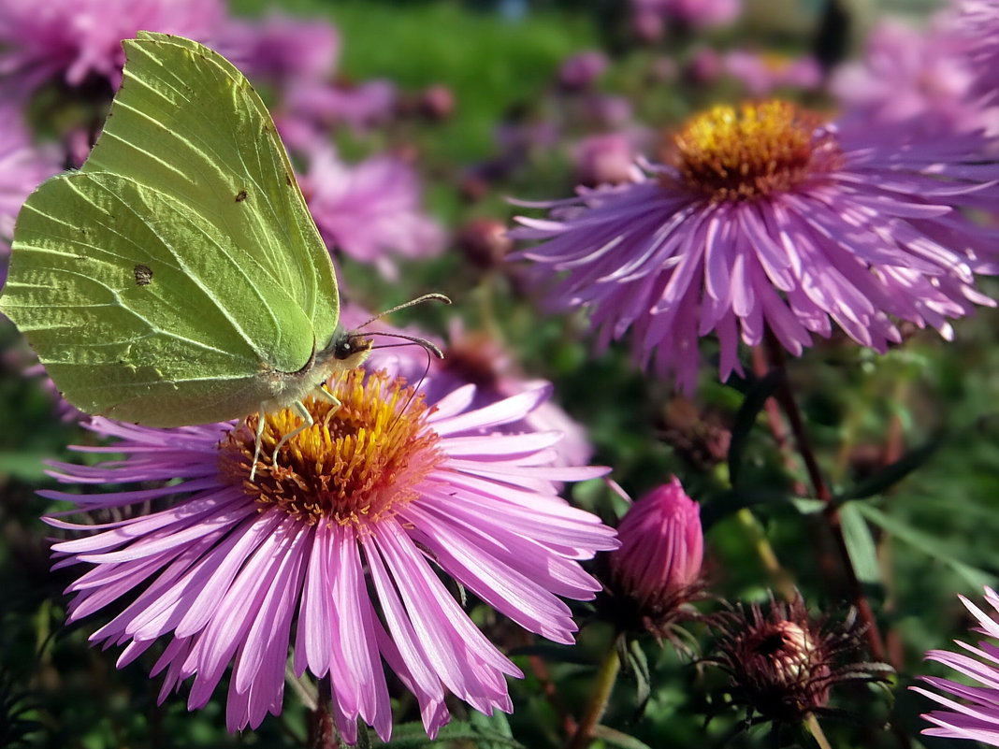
Input: Based on this photo, what's the distance between the aster disc florets at pixel column 340, row 453 and the flower bud at pixel column 657, row 558? Report lengths in centimetres.
Output: 2.4 centimeters
Input: So how long's the flower bud at pixel column 657, row 558? Report lengths in centimetres.
Output: 1.1 centimeters
Input: Please, the length of the aster disc florets at pixel column 340, row 453? Report lengths in centimetres.
Output: 1.6 centimeters
Input: I'd like the distance from the camera to the aster disc florets at pixel column 340, row 453. Report lengths in centimetres.
Output: 11.3 centimeters
